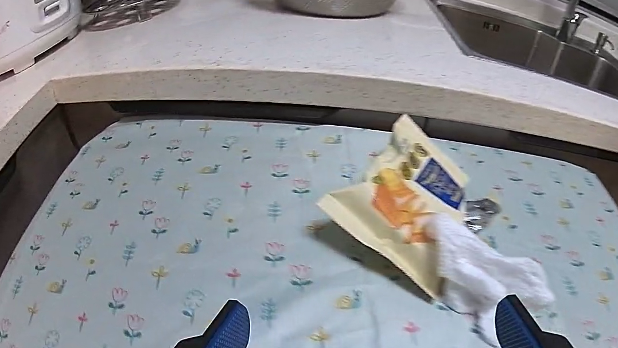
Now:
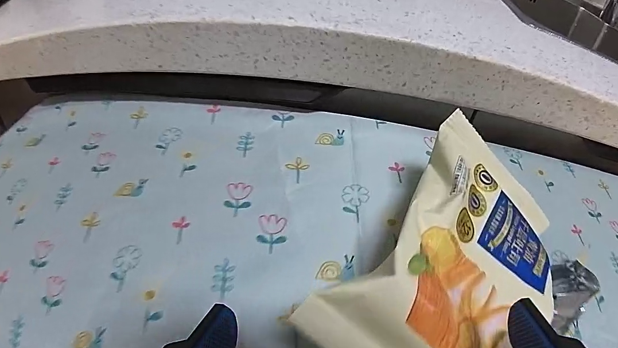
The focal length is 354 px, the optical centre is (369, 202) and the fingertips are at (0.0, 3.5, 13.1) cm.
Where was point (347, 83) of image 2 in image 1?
[342, 105]
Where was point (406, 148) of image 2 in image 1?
[380, 143]
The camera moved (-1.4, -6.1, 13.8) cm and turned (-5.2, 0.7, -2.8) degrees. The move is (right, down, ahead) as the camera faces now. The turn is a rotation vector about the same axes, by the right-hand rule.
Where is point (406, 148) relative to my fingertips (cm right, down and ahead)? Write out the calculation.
Same point in image 1: (380, 143)
Lens distortion: small
Corrected for the turn = (380, 143) rotated by (5.2, -0.7, 2.8) degrees = (380, 110)
Shift in y = 110 - 148 = -38 px
Pixels from centre = 110 - 202 = -92 px
Depth = (focal length × move down - pixels from centre × move ahead) / shift = (354 × (-6.1) - (-92) × 13.8) / (-38) = (-2159.4 - (-1269.6)) / (-38) = -889.8 / (-38) = 23.4 cm
Right of the camera = (x - centre x) × depth / focal length = (406 - 369) × 23.4 / 354 = 2.4 cm
Down from the camera = (y - centre y) × depth / focal length = (148 - 202) × 23.4 / 354 = -3.6 cm
Offset = (right, down, depth) - fingertips = (2.4, -3.6, 23.4) - (0.0, 3.5, 13.1) = (2.4, -7.1, 10.3) cm
Between the fingers? no
